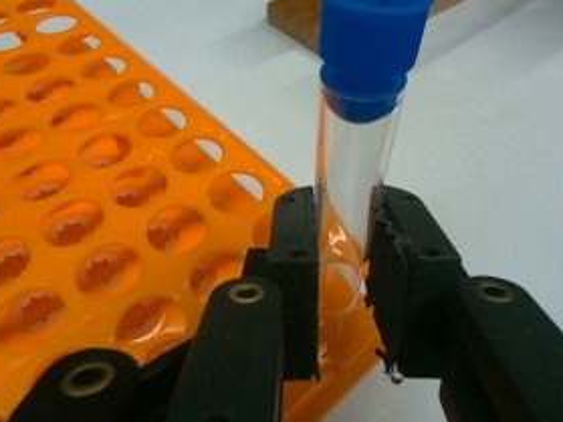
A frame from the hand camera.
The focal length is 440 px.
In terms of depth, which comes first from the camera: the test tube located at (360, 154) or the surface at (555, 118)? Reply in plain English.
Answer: Out of the test tube located at (360, 154) and the surface at (555, 118), closest to the camera is the test tube located at (360, 154).
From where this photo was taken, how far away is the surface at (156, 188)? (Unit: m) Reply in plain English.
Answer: Relative to the camera, the surface at (156, 188) sits at a depth of 0.146 m.
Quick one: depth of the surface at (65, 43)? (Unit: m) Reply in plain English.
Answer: The camera's distance to the surface at (65, 43) comes out to 0.199 m.
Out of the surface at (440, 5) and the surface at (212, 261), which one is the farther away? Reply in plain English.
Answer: Of the surface at (440, 5) and the surface at (212, 261), the camera is farther from the surface at (440, 5).
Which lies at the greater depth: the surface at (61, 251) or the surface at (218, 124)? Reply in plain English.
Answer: Of the surface at (61, 251) and the surface at (218, 124), the one with the larger depth is the surface at (218, 124).
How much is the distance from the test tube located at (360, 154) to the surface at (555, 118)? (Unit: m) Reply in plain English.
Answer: The 3D distance between the test tube located at (360, 154) and the surface at (555, 118) comes to 0.236 m.
